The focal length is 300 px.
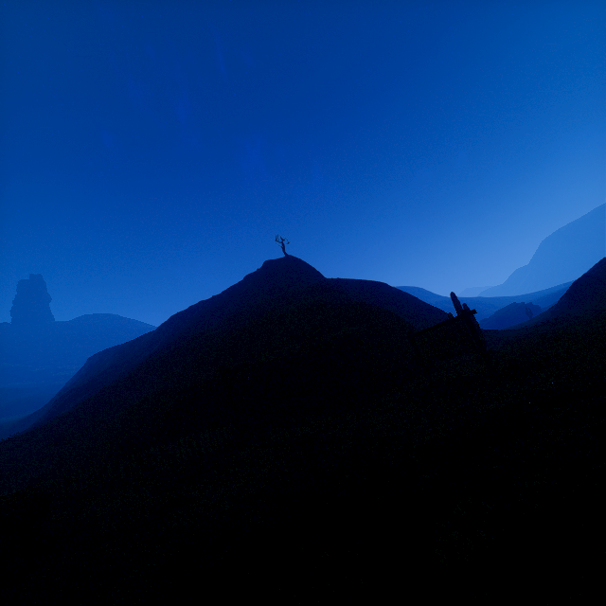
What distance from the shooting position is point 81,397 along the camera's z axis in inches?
1499

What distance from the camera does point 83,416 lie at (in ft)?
82.4

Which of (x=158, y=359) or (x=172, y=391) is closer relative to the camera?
(x=172, y=391)

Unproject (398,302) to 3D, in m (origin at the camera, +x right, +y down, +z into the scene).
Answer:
(11.78, -0.06, 37.50)

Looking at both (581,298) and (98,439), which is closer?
(98,439)

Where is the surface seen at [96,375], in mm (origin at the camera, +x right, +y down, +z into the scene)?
(-31644, 11079, 46344)

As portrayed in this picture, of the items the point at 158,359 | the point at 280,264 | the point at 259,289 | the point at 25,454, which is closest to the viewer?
the point at 25,454

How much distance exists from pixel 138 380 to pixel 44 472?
1000cm

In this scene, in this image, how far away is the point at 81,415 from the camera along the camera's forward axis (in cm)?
2516

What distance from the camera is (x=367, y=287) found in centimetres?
3869

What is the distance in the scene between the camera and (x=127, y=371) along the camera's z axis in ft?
117

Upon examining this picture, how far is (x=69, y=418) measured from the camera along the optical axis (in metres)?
24.9

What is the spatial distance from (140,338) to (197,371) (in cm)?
4527

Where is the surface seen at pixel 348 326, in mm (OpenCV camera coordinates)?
(2937, 1483, 19375)

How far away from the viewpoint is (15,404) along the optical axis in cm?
7688

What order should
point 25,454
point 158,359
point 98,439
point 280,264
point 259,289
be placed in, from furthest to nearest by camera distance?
1. point 280,264
2. point 259,289
3. point 158,359
4. point 25,454
5. point 98,439

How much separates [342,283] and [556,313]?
25.3 metres

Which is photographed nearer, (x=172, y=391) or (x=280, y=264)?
(x=172, y=391)

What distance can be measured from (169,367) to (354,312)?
15878mm

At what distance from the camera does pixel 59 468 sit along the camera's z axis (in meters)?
15.9

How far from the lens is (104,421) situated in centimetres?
2125

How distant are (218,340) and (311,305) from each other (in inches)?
307

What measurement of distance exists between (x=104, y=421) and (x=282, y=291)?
2312 cm
